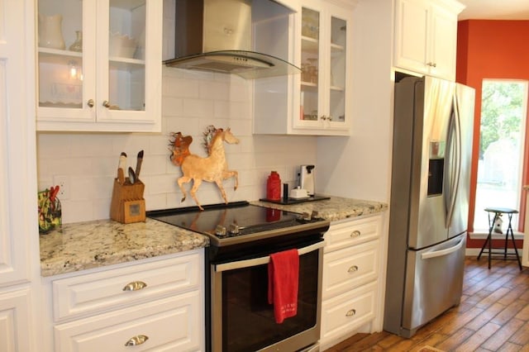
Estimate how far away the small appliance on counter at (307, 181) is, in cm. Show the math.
Endpoints: (309, 164), (308, 195)
Real span ≈ 22.6 cm
Span in the image = √((309 − 308)² + (195 − 164)²) = 31 px
Focal length ≈ 460 px
Depth = focal length × real span ÷ span in the image = 460 × 22.6 ÷ 31 = 335.4 cm
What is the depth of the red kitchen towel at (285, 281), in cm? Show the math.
Endpoints: (283, 250), (283, 322)
Real span ≈ 35.9 cm
Span in the image = 322 − 250 = 72 px
Depth = focal length × real span ÷ span in the image = 460 × 35.9 ÷ 72 = 229.4 cm
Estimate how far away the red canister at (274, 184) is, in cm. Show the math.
Endpoints: (274, 170), (273, 201)
Real span ≈ 21.1 cm
Span in the image = √((274 − 273)² + (201 − 170)²) = 31 px
Depth = focal length × real span ÷ span in the image = 460 × 21.1 ÷ 31 = 313.1 cm
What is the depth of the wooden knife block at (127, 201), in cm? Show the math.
Endpoints: (127, 181), (127, 223)
Real span ≈ 21.7 cm
Span in the image = 223 − 181 = 42 px
Depth = focal length × real span ÷ span in the image = 460 × 21.7 ÷ 42 = 237.7 cm
